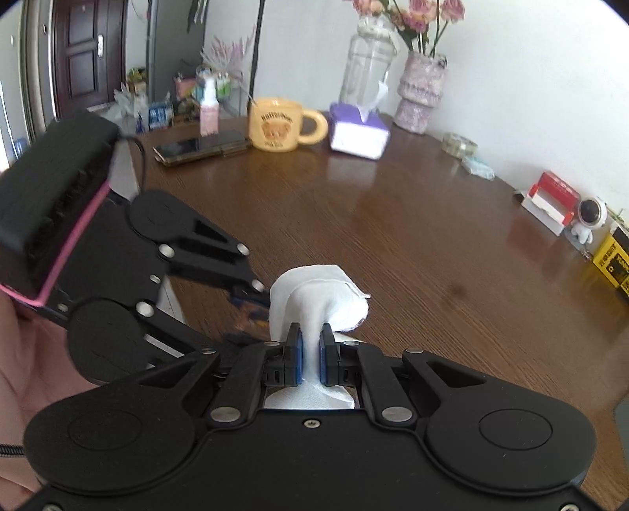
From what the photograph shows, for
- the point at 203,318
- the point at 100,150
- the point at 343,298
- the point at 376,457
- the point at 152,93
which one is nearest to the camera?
the point at 376,457

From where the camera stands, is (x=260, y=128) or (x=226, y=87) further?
(x=226, y=87)

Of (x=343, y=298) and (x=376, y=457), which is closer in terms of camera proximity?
(x=376, y=457)

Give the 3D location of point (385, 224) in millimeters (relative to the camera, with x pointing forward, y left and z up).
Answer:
(370, -96, 46)

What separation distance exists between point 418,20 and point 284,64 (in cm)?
87.9

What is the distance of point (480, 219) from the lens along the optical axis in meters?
0.436

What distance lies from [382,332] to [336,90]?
1.073 m

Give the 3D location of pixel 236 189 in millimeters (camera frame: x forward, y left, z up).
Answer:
(380, 100, 96)

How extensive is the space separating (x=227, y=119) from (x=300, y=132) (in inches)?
8.15

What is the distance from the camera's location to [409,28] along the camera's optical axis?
54.8cm

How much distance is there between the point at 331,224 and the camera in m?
0.350

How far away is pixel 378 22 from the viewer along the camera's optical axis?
47.2 cm

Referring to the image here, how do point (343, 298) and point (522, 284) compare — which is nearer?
point (343, 298)

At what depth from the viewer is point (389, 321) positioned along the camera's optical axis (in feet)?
0.841

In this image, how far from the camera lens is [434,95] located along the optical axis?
2.156ft

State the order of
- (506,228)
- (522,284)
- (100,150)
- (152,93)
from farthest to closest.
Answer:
1. (152,93)
2. (506,228)
3. (522,284)
4. (100,150)

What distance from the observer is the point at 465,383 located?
0.228ft

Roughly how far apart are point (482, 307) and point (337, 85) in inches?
41.11

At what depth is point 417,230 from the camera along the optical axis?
0.374 meters

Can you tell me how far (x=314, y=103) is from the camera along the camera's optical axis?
3.775 feet

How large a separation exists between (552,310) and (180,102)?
242.2 centimetres

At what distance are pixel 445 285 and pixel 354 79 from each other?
524mm

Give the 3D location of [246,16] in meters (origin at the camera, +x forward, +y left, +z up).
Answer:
(1.300, 0.398, 1.498)
